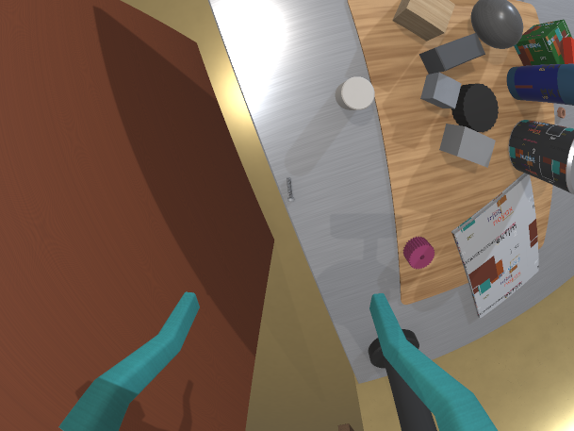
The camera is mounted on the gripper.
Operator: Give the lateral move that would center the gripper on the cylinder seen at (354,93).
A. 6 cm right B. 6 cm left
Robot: A
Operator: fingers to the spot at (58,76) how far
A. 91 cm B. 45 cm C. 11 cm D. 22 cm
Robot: B
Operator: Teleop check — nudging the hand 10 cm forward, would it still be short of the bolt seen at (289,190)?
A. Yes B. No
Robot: A
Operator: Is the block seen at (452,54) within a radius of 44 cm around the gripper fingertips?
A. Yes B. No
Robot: A
